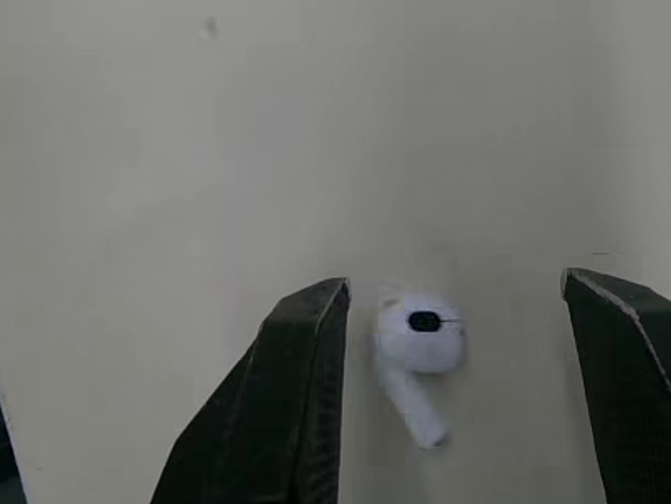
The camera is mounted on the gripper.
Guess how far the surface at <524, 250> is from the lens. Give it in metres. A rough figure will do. 0.12
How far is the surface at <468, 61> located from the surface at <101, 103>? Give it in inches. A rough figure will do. 3
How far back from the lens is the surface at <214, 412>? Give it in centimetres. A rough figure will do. 7
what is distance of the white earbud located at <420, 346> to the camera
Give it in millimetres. 118
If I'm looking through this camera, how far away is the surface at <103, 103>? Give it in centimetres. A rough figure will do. 12
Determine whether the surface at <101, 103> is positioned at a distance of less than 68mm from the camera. Nope
